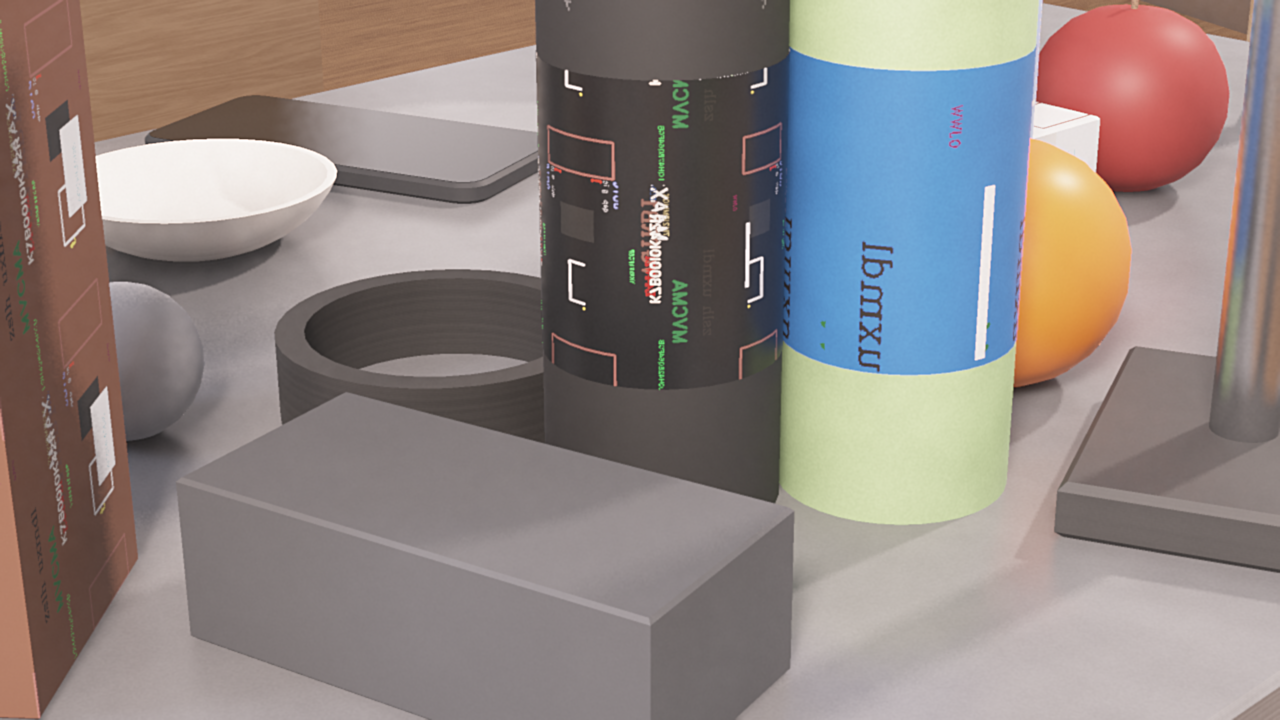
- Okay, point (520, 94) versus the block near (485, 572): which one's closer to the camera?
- the block near (485, 572)
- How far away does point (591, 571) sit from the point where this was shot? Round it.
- about 41 centimeters
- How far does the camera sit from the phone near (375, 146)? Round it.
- about 80 centimeters
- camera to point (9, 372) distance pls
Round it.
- about 42 centimeters
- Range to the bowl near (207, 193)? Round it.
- about 75 centimeters
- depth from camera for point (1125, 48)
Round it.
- about 74 centimeters
